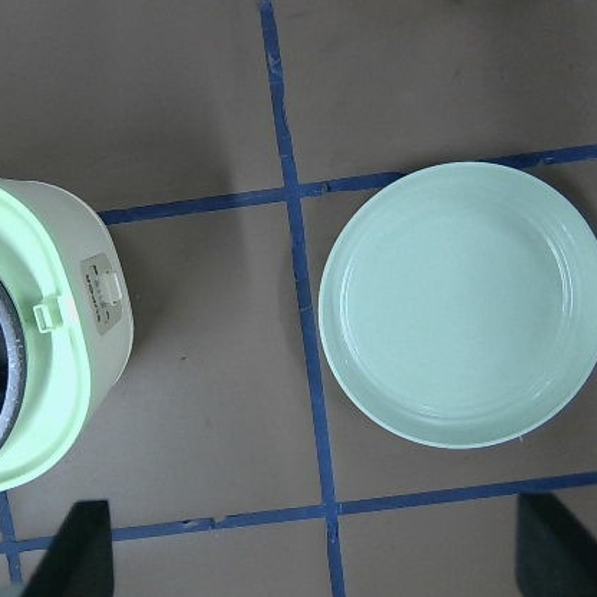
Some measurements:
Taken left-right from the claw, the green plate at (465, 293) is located 0.134 meters to the right.
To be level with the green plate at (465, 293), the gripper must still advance 0.316 meters.
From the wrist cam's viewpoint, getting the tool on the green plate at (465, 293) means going up.
